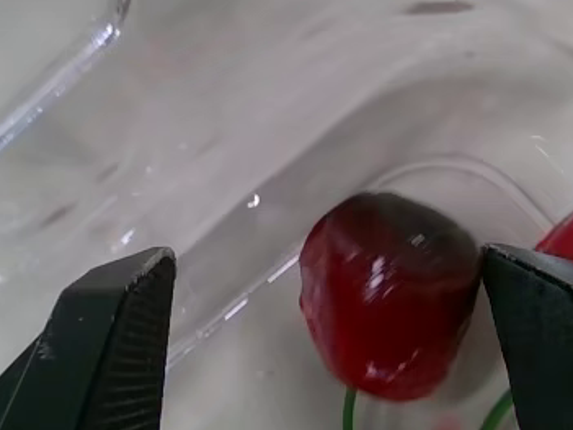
Compared with the right side of the image, does the left side show less or more of the cherry at pixel (389, 267)?
less

To group a napkin with the cherry at pixel (389, 267), which side of the photo, right or left, should it be placed on?
right

